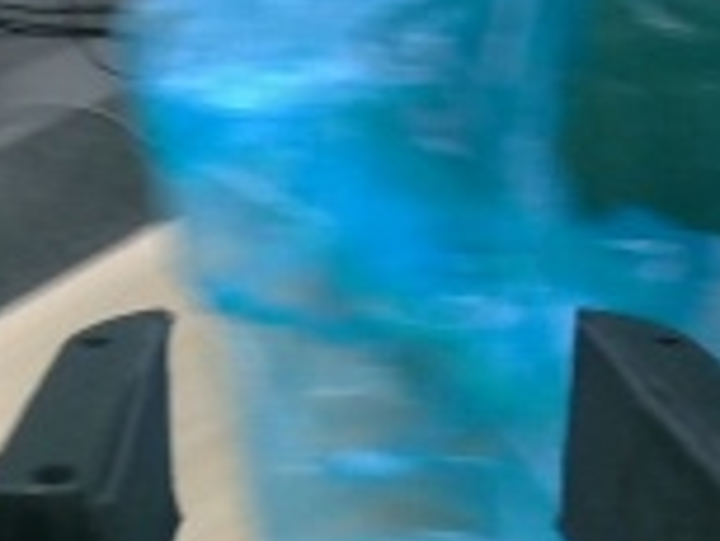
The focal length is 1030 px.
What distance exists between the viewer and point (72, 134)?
5.659 ft

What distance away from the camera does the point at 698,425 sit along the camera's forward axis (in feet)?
0.272

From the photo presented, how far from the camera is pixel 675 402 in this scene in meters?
0.087

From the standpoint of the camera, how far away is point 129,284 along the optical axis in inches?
18.49

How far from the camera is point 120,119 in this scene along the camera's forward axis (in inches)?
69.46

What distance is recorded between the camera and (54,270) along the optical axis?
1.452 metres

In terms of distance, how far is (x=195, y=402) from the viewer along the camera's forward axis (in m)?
0.415

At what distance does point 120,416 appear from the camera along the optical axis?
82 millimetres

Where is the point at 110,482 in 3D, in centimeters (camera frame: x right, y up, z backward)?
(-1.9, -1.6, -7.4)

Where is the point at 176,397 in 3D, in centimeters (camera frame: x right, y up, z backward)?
(-7.6, -5.3, -41.7)

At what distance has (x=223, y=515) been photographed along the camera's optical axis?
1.219 ft
